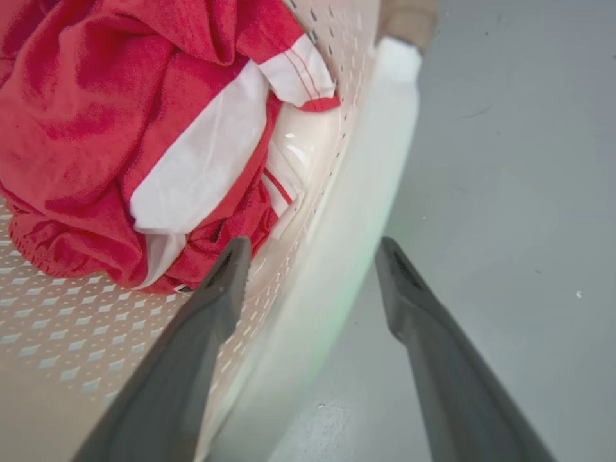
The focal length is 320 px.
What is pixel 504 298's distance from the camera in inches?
9.89

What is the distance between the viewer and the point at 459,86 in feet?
0.78

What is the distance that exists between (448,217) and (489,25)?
14.6 cm

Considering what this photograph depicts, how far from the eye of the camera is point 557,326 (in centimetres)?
24.4

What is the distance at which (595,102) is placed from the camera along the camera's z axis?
225 mm

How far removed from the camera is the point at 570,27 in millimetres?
222

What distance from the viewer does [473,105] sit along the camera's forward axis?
0.787ft

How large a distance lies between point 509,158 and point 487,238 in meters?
0.06

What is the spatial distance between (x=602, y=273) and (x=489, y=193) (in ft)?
0.34

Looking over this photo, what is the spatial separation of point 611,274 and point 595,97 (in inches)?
5.24

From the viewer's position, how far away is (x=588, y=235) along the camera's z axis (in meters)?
0.24

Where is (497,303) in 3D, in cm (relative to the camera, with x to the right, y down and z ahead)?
(15.1, 5.8, 25.2)

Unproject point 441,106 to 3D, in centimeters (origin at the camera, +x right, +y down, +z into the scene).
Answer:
(10.1, -9.5, 24.0)

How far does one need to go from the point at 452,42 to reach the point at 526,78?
0.06 meters

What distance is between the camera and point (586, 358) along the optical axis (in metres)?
0.24

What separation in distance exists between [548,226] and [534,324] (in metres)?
0.08

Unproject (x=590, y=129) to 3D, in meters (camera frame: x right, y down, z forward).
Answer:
(0.209, -0.076, 0.229)

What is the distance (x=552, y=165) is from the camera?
0.24 m
